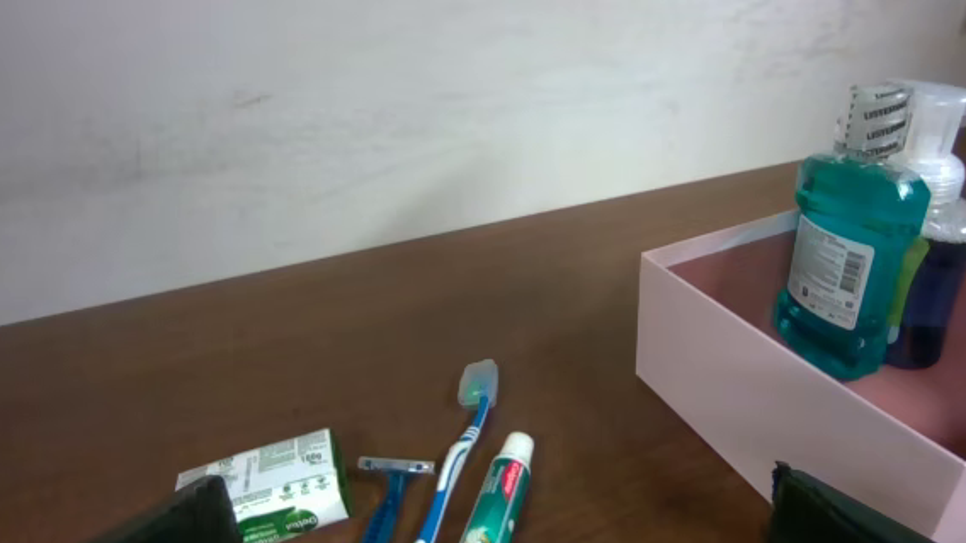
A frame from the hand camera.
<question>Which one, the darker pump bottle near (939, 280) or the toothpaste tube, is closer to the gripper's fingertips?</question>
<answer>toothpaste tube</answer>
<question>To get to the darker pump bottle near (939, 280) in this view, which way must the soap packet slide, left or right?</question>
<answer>right</answer>
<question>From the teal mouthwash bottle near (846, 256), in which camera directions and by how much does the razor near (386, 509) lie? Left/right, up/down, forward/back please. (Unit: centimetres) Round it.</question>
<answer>left by 26; down by 14; back by 2</answer>
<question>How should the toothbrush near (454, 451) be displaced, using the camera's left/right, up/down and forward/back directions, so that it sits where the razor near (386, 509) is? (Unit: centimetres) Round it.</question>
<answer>left by 4; down by 3; back by 2</answer>
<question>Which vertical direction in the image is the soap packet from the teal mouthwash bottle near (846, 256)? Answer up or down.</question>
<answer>down</answer>
